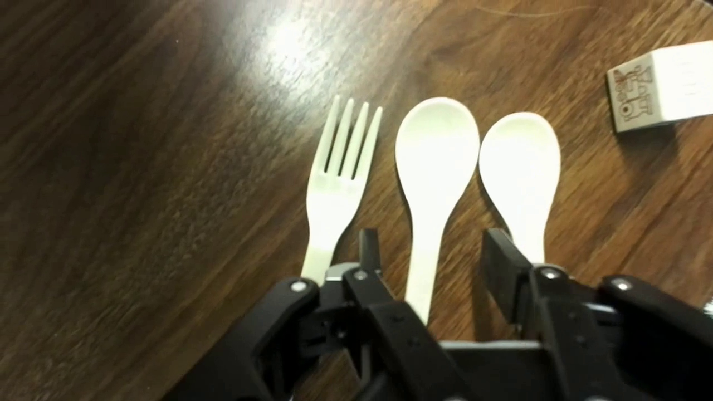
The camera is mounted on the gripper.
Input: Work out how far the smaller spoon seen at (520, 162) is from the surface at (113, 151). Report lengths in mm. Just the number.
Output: 180
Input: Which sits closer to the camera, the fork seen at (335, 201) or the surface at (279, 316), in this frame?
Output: surface at (279, 316)
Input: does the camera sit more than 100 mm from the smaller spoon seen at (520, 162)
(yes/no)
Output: Yes.
